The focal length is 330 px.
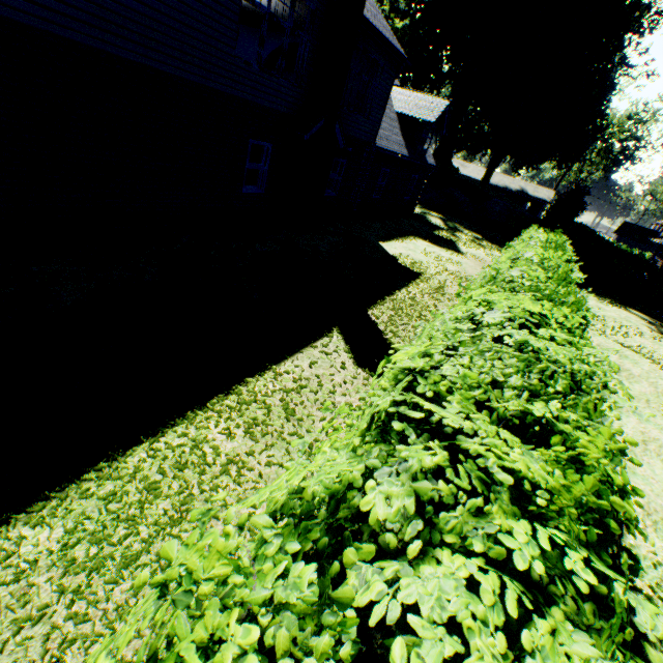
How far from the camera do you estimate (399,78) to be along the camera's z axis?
154 ft

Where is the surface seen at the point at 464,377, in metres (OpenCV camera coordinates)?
(1.11, 0.39, 2.77)

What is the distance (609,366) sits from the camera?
371 centimetres

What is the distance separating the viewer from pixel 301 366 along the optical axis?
237 inches

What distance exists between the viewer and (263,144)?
1078cm

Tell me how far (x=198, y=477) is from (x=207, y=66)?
944cm

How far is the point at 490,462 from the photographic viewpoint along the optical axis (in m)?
2.21

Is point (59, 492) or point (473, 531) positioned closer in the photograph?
point (473, 531)

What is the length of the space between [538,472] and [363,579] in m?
1.50

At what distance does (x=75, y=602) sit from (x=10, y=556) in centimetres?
71

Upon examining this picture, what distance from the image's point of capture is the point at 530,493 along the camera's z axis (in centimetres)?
222

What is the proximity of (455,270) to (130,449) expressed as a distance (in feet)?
45.3

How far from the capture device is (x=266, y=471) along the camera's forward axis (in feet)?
13.6

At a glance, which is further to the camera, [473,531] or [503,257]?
[503,257]

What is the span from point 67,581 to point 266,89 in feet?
38.4

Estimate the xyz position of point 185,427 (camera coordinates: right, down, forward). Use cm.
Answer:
(-190, 125, 433)

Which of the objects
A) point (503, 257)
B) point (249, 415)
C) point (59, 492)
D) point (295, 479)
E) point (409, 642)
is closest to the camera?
point (409, 642)

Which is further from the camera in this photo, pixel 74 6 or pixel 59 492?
pixel 74 6

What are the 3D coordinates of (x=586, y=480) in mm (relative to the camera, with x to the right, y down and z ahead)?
(1447, 843, 1879)

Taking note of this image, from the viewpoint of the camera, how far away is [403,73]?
43.5 meters

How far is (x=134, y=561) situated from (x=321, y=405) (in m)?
3.02

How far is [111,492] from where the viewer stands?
3.42 m

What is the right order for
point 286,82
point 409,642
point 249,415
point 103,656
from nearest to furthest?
1. point 103,656
2. point 409,642
3. point 249,415
4. point 286,82
